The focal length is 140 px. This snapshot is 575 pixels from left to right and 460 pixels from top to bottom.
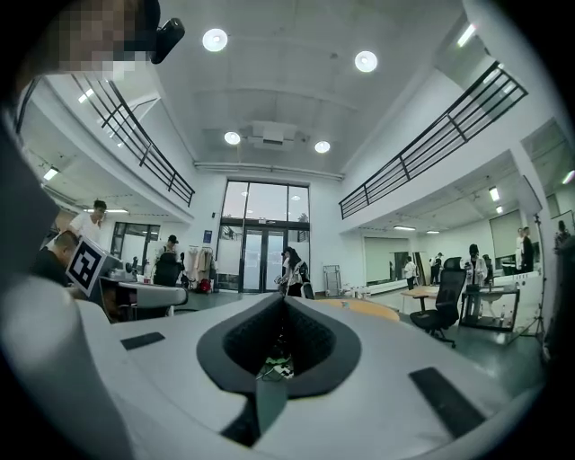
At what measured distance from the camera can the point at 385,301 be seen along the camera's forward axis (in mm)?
3781

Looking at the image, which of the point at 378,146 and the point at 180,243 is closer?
the point at 378,146

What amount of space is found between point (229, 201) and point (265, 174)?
1750mm

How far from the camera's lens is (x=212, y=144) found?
463.6 centimetres

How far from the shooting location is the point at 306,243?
16.709ft

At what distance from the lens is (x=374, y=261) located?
518.8cm

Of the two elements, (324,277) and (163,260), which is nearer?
(163,260)

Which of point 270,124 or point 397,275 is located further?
point 397,275

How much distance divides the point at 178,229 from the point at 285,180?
4.48 m

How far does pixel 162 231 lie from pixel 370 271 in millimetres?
8464

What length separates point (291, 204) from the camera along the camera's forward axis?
17.594ft

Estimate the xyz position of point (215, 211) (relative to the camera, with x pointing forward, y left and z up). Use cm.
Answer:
(461.1, 246.6, 64.2)

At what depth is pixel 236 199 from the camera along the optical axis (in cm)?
508.1

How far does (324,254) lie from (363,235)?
6.623ft

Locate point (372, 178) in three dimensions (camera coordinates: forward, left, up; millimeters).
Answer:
(3431, -2601, 1491)

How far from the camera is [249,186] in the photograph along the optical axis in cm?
529.9

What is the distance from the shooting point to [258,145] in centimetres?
419.9
